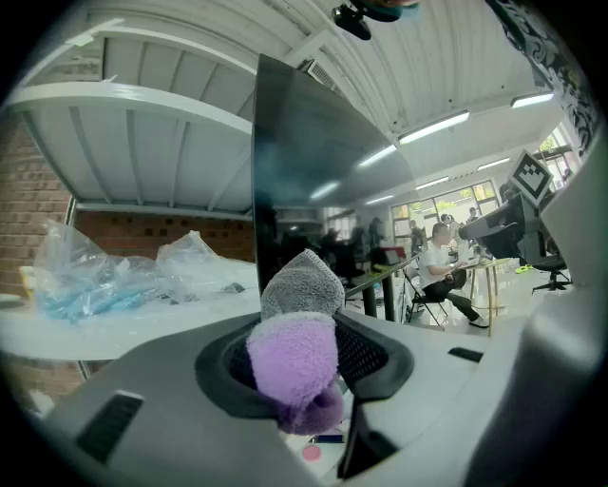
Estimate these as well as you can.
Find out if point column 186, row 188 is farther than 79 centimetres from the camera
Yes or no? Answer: No.
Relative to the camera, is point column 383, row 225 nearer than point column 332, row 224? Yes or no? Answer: No.
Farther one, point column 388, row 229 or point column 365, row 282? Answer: Point column 388, row 229.
